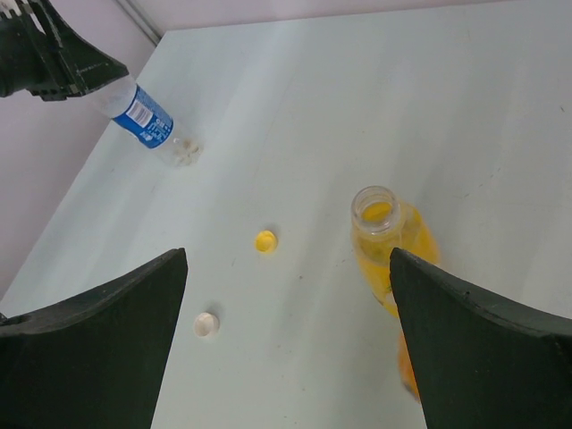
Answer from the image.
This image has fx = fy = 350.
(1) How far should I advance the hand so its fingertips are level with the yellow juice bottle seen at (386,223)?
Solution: 38 mm
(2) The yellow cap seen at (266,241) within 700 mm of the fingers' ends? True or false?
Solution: true
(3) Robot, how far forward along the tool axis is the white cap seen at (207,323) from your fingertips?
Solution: 97 mm
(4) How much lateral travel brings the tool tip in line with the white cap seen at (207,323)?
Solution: left by 106 mm
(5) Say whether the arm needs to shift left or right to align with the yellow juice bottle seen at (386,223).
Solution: right
